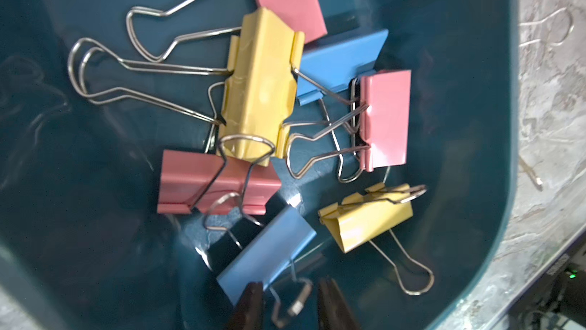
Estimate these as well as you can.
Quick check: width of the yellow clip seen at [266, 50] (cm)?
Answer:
I'd estimate 2.4 centimetres.
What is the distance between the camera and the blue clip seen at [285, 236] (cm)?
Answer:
12.2 centimetres from the camera.
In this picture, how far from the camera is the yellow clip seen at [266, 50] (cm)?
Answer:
8.8 centimetres, roughly.
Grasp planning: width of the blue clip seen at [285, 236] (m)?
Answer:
About 0.021 metres, judging by the image.
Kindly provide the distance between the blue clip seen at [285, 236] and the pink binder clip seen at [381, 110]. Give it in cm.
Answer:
Around 7.9 centimetres.
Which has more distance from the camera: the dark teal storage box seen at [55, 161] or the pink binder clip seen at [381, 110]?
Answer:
The pink binder clip sits farther back.
